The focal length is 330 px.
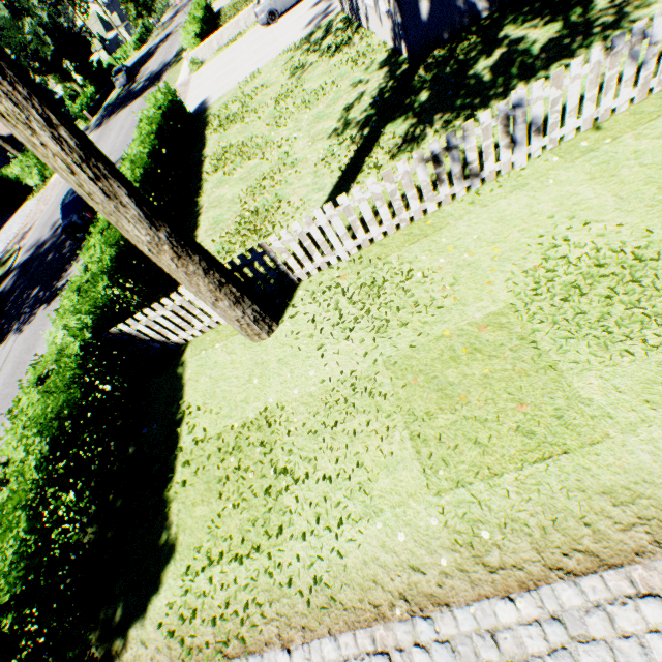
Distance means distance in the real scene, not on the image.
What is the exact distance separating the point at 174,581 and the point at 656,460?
616 cm

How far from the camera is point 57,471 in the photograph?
5.21 meters

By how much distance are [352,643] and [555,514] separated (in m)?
2.54

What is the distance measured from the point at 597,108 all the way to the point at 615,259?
343 cm

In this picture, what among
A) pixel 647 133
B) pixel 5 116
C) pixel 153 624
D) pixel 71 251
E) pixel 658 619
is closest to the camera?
pixel 658 619

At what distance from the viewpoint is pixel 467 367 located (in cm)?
451

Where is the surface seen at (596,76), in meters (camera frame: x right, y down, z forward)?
(3.97, -3.81, 4.95)

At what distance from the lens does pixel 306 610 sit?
3.89 meters

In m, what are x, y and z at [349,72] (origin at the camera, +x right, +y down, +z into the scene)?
(0.63, -9.05, 11.60)

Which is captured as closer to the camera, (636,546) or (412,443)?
(636,546)

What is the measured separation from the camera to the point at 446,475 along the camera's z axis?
3963 mm

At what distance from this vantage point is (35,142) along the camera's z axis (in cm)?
356

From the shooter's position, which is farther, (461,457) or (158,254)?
(158,254)

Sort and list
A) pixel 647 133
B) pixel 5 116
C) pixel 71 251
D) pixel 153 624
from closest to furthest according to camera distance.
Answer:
pixel 5 116 < pixel 153 624 < pixel 647 133 < pixel 71 251

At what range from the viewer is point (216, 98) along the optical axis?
1794 centimetres

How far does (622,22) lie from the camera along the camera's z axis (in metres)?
6.65

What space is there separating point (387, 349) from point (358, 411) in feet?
3.51

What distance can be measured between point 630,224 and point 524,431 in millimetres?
3258

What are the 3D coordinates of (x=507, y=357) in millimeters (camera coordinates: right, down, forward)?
(2312, 346, 4340)

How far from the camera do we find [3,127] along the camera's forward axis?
37938mm

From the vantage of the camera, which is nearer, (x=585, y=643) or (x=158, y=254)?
(x=585, y=643)

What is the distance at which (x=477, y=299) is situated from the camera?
496 cm

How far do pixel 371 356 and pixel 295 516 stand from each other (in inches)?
99.6
